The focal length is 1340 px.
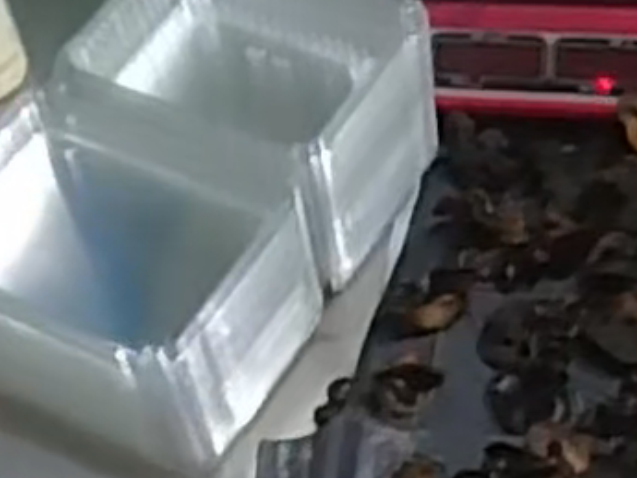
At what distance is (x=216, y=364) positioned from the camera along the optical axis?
64.9 cm

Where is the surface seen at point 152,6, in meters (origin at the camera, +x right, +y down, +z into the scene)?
(-0.096, -0.135, 0.792)

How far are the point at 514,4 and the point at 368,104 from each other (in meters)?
0.15

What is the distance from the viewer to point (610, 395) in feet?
2.24

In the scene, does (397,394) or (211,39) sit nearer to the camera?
(397,394)

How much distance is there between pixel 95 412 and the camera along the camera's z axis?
26.06 inches

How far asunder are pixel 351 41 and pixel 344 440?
0.741ft

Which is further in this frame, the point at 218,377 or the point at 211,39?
the point at 211,39

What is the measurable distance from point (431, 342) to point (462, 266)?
0.05 meters

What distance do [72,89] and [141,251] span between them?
0.315 ft

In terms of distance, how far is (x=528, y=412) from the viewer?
2.245 ft

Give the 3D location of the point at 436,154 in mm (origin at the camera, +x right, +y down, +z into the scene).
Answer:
(71, -51, 805)

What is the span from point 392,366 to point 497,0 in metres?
0.24

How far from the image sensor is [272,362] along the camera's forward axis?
704 millimetres

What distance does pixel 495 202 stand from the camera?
79.4 cm

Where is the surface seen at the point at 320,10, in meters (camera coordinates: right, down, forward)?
(0.002, -0.130, 0.769)

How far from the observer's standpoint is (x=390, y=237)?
0.79 m

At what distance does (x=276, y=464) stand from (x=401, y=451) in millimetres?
65

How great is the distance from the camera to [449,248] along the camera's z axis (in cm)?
79.0

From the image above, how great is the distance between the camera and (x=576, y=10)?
80.1cm
